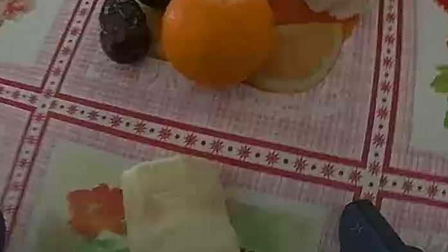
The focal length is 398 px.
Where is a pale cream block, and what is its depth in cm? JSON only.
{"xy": [181, 226], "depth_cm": 10.1}
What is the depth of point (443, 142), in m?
0.11
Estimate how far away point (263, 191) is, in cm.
12.0
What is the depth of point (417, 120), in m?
0.11
